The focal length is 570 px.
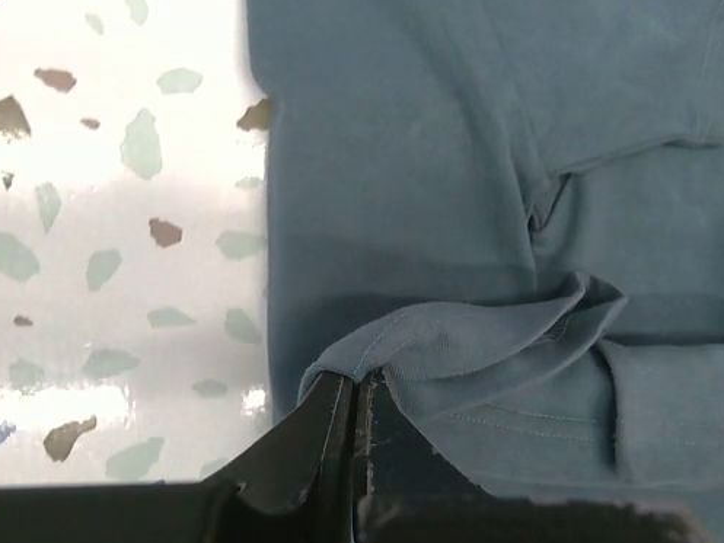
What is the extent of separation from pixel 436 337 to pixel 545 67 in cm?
10.9

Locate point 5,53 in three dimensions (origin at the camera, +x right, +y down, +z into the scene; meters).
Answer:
(-0.107, -0.066, 0.175)

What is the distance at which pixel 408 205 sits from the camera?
0.651 ft

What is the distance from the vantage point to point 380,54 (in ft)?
0.621

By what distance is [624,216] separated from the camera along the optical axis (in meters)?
0.222

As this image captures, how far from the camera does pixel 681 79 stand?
21.6 cm

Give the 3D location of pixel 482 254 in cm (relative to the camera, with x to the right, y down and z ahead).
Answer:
(4.4, -0.6, 20.6)

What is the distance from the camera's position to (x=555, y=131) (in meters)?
0.201

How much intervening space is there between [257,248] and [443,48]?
93 millimetres

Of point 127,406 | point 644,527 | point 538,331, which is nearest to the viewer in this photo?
point 644,527

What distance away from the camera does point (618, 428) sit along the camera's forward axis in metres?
0.193

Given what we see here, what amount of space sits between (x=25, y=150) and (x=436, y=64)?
13.3cm

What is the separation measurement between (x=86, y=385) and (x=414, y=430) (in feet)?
0.457

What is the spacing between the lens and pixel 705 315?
0.238 m

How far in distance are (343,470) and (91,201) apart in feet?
0.473

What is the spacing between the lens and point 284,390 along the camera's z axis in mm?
202

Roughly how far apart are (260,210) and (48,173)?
0.066 meters

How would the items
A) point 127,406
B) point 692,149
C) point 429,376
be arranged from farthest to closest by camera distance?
point 692,149 → point 127,406 → point 429,376

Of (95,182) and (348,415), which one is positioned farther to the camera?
(95,182)

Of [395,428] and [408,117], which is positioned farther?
[408,117]

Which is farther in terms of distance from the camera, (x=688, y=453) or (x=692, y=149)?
(x=692, y=149)

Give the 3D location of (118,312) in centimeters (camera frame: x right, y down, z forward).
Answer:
(-8.0, 1.4, 19.1)

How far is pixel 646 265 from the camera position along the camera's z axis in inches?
8.98
